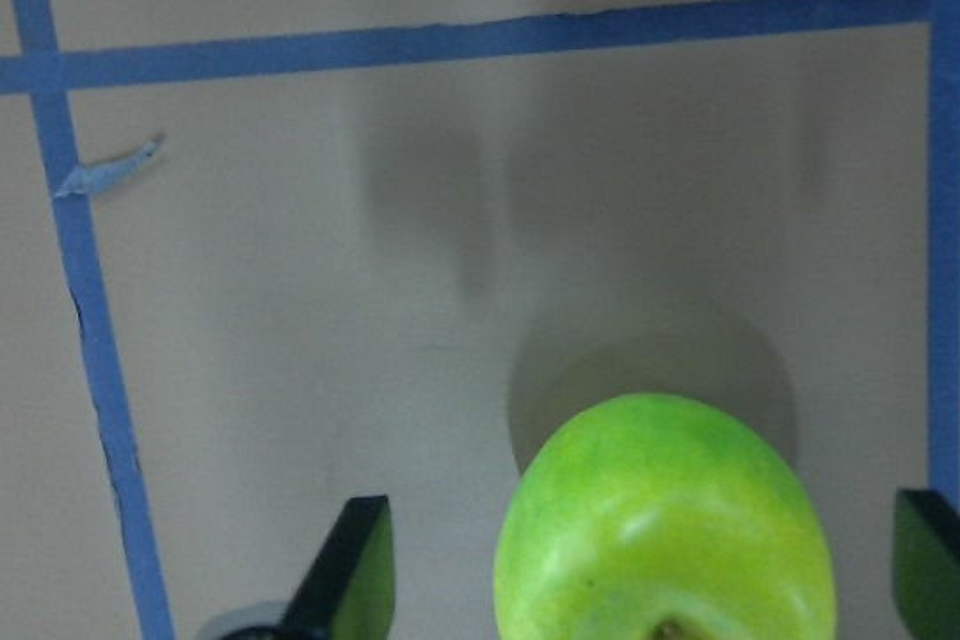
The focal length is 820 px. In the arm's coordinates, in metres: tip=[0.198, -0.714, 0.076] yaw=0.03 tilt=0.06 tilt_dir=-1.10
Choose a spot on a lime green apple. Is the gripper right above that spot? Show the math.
Lime green apple: at (658, 525)
Going straight down, the gripper lands at: (622, 430)
Offset right in the picture: about 0.007 m
Offset up in the picture: about -0.015 m
Picture right, in the arm's axes = (cos(yaw), sin(yaw)) = (cos(0.03), sin(0.03)) = (1.000, 0.030)
Picture up, in the arm's axes = (-sin(yaw), cos(yaw)) = (-0.030, 1.000)
Move = offset right * picture right + offset up * picture up = 0.007 * (1.000, 0.030) + (-0.015) * (-0.030, 1.000) = (0.007, -0.015) m
New position = tip + move = (0.198, -0.714) + (0.007, -0.015) = (0.205, -0.729) m
Distance to move = sqrt(0.007^2 + (-0.015)^2) = 0.017 m
Lined up (within 0.02 m)? 0.017 < 0.02, so yes
